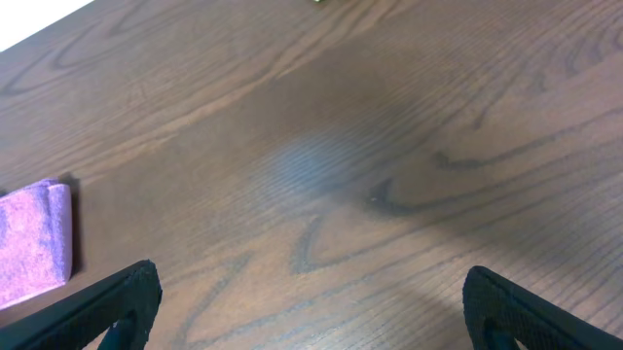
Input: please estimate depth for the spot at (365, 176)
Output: 319 mm
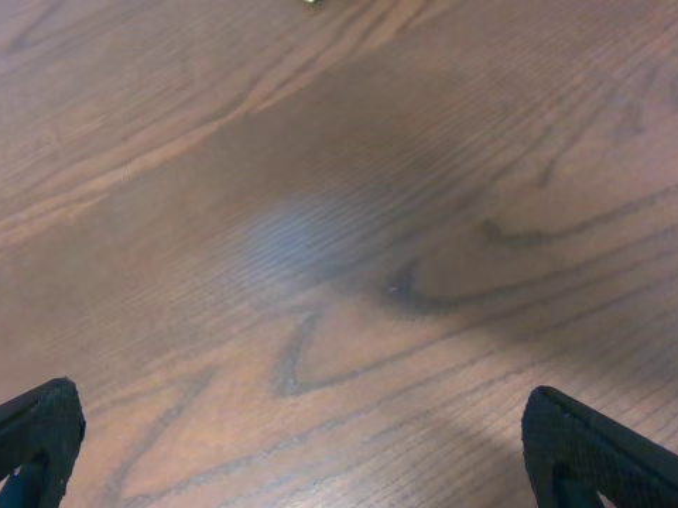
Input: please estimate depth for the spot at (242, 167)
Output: 365 mm
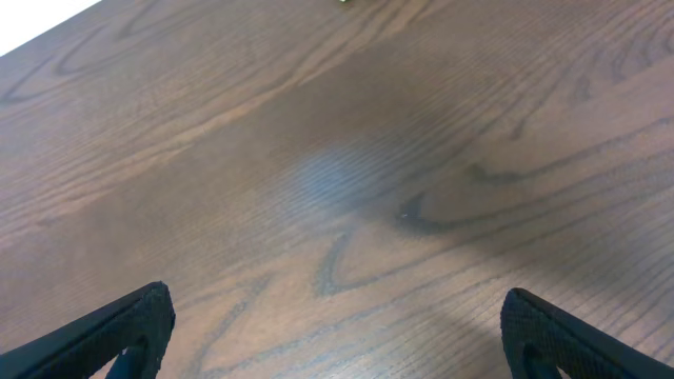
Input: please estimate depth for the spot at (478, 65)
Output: 348 mm
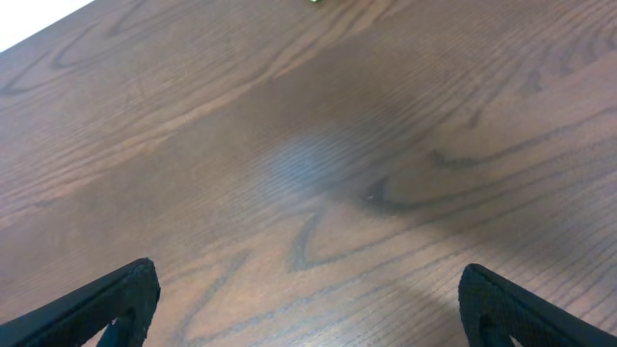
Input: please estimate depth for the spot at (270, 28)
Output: 421 mm
